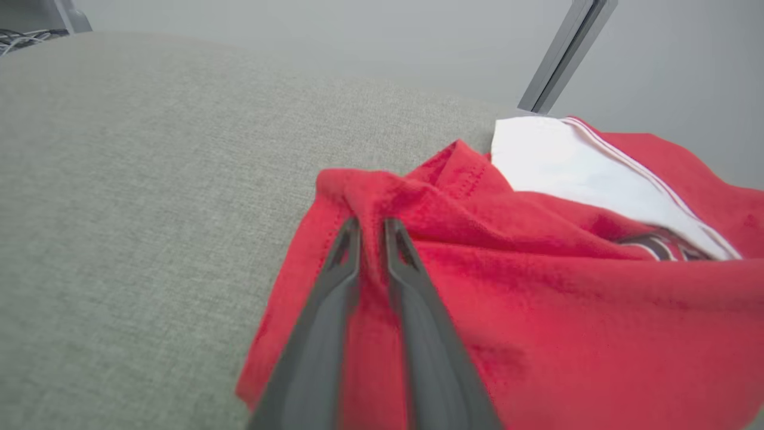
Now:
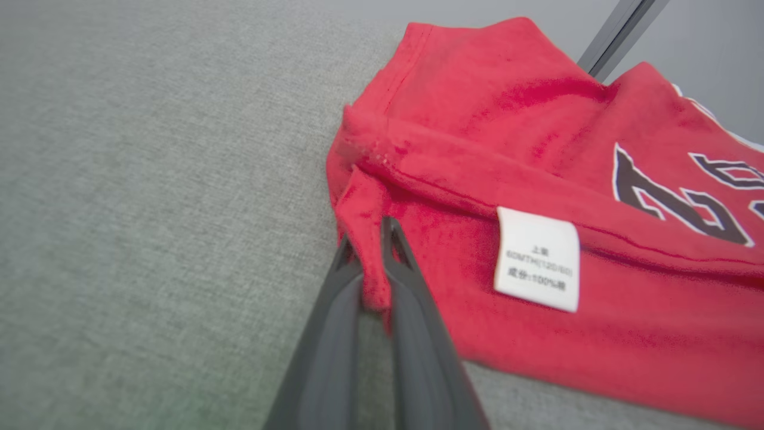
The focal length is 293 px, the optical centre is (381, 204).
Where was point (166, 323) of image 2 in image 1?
[95, 364]
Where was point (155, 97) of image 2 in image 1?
[104, 162]
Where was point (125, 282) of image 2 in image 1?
[64, 331]
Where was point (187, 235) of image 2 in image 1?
[119, 287]
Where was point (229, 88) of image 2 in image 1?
[171, 149]
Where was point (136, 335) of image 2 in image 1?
[70, 375]
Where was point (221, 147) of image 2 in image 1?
[157, 205]
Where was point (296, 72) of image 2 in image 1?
[236, 129]
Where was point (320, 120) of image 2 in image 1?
[251, 174]
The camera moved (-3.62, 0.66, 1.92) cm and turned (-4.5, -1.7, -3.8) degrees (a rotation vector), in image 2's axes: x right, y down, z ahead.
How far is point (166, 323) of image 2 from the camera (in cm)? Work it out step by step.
Match in image 1: (95, 364)
Lens distortion: too large to triangulate
Depth ≈ 8.0 cm
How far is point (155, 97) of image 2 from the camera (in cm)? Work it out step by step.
Match in image 1: (104, 162)
Lens distortion: too large to triangulate
Depth ≈ 13.5 cm
